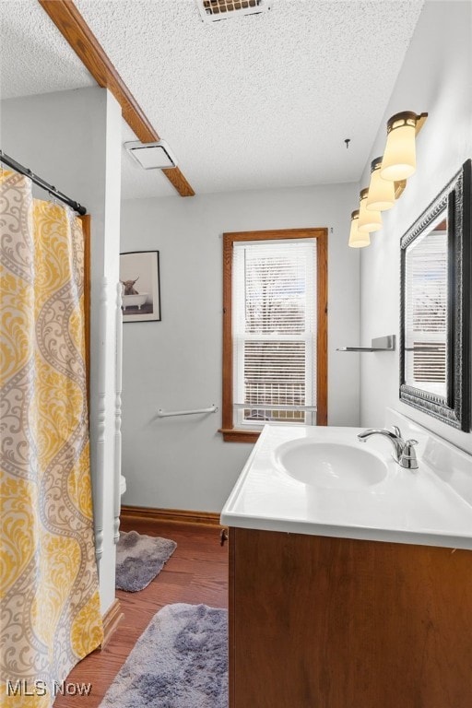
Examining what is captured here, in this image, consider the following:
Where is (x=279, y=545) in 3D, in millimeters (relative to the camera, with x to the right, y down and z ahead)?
(101, 441, 821)

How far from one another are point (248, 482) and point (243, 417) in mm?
1620

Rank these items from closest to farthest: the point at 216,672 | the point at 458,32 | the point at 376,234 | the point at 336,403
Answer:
the point at 458,32
the point at 216,672
the point at 376,234
the point at 336,403

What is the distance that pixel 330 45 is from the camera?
4.59 feet

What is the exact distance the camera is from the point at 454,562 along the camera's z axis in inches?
29.7

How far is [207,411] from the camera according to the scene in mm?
2594

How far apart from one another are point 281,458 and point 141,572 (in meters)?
1.29

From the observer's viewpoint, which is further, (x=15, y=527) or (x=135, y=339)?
(x=135, y=339)

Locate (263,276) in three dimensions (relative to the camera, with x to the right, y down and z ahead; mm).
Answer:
(199, -569, 2598)

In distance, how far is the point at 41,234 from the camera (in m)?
1.35

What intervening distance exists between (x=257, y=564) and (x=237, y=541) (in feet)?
0.23

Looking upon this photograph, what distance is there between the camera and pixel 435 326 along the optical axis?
1.15 meters

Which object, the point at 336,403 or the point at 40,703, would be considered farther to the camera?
the point at 336,403

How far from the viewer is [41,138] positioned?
5.31 ft

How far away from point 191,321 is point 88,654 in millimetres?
1933

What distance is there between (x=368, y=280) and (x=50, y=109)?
73.8 inches

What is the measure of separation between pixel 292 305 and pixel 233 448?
112 cm

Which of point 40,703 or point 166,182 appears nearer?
point 40,703

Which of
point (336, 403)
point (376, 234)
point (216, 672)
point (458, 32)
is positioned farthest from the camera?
point (336, 403)

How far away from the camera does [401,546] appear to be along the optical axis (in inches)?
30.3

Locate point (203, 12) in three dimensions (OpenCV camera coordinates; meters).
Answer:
(-0.12, -1.20, 1.25)

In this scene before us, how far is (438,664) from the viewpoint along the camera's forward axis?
2.46 feet

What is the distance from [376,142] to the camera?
1.98 meters
